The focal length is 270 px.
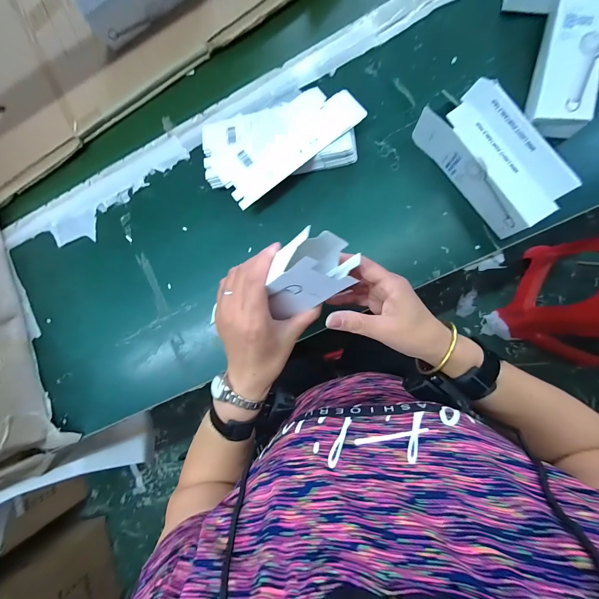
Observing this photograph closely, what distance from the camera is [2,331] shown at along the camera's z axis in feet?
1.543

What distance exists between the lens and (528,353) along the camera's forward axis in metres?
1.031

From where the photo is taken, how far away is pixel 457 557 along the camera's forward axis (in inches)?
5.84

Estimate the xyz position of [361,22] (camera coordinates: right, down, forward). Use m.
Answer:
(0.103, -0.460, 0.442)

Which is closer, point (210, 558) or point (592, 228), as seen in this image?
point (210, 558)

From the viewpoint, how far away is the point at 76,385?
50.3cm

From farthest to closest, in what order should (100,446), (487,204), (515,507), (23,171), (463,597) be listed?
1. (100,446)
2. (23,171)
3. (487,204)
4. (515,507)
5. (463,597)

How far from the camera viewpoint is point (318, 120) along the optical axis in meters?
0.413

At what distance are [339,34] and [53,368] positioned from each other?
0.798 meters

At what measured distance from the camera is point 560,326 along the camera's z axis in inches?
33.54

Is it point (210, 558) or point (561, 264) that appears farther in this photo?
point (561, 264)

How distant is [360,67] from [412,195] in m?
0.231

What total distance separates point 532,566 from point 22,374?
2.332 ft

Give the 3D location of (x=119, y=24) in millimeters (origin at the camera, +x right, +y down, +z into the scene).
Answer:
(-312, -477, 461)

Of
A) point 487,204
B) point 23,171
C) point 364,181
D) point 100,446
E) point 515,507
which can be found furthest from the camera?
point 100,446

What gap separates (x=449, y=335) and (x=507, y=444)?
0.332 ft

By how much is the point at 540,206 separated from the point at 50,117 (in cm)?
83.3

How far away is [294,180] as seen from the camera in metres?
0.439

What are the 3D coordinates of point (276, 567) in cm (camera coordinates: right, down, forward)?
(-1.4, 16.5, 16.4)

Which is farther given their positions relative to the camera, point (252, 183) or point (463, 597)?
point (252, 183)

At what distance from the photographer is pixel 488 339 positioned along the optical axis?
1069mm

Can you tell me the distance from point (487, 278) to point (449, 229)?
0.901m

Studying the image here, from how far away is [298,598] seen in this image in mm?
148
